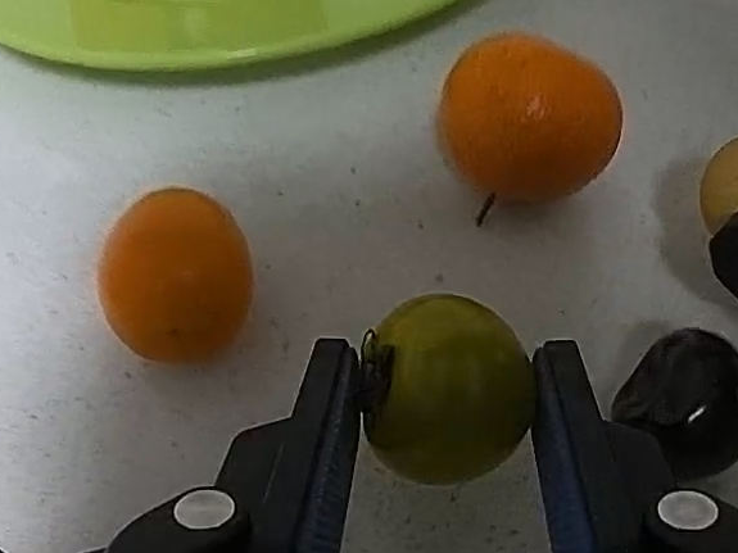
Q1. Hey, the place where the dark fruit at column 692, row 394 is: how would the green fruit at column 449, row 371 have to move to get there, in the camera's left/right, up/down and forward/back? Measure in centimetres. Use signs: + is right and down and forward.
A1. 4, 1, 2

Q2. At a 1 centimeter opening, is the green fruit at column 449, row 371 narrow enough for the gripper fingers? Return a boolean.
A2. false

